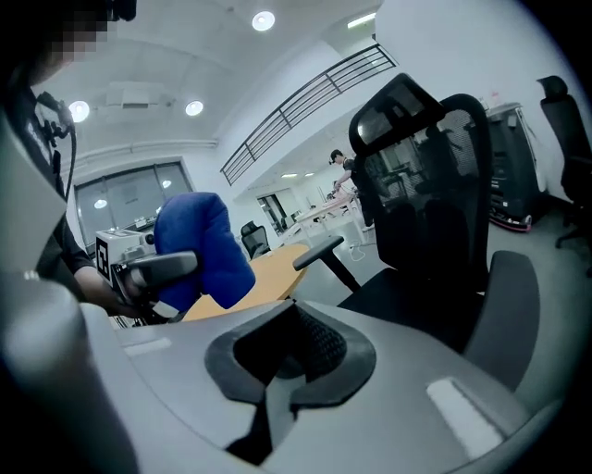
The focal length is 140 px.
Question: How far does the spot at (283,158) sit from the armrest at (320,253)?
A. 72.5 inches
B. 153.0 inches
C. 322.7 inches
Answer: B

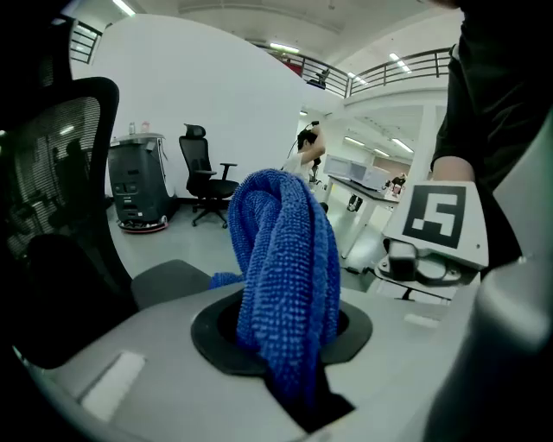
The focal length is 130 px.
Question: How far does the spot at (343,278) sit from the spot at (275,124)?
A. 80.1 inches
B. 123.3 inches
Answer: A

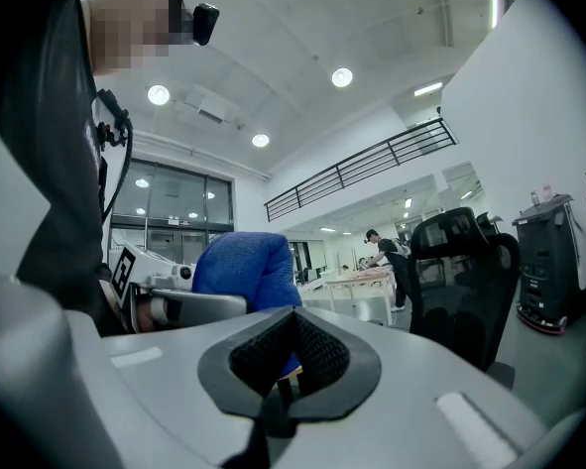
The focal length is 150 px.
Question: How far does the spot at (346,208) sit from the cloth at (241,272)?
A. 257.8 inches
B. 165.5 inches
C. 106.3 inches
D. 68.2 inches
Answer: B

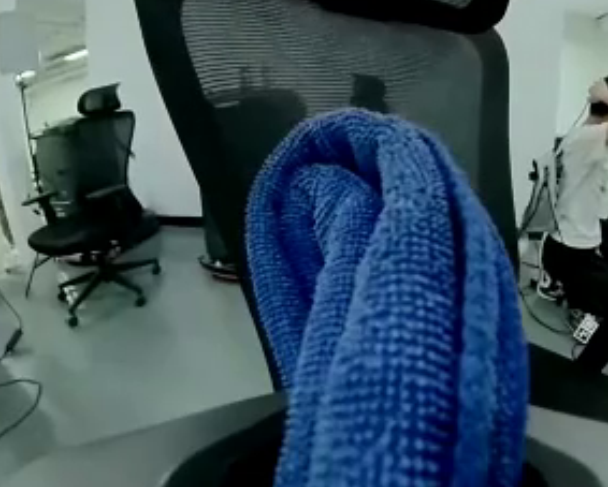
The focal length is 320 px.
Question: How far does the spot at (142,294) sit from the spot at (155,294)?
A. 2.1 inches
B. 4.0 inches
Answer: B

